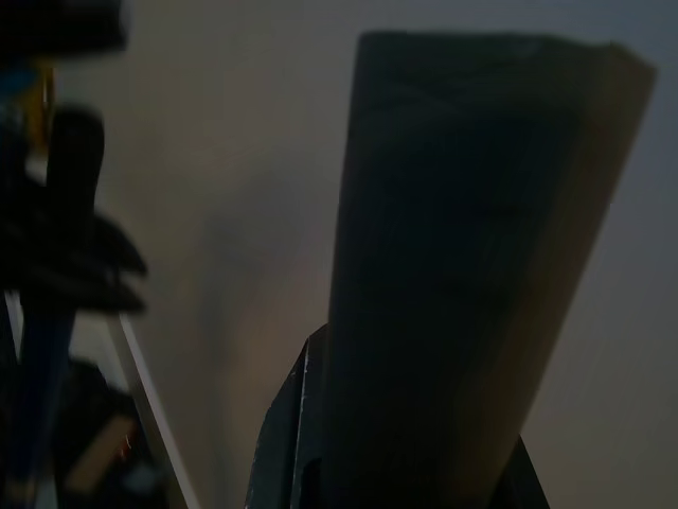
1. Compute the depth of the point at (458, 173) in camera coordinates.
About 4.7 centimetres
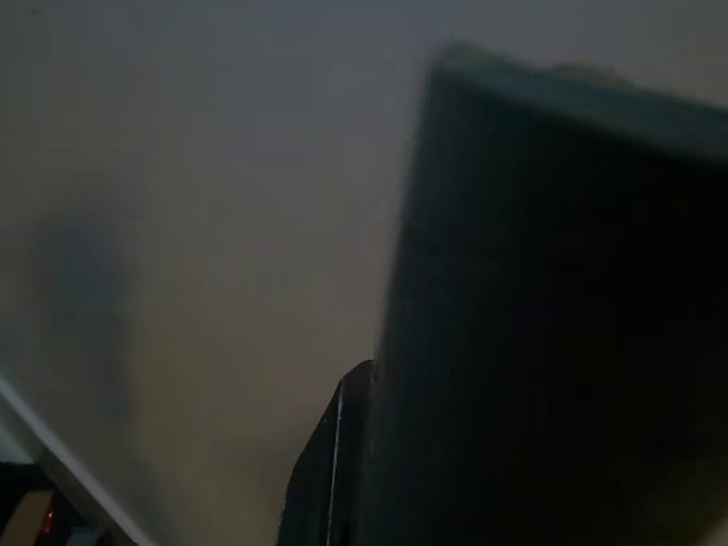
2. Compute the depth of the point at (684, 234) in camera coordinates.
About 6.6 centimetres
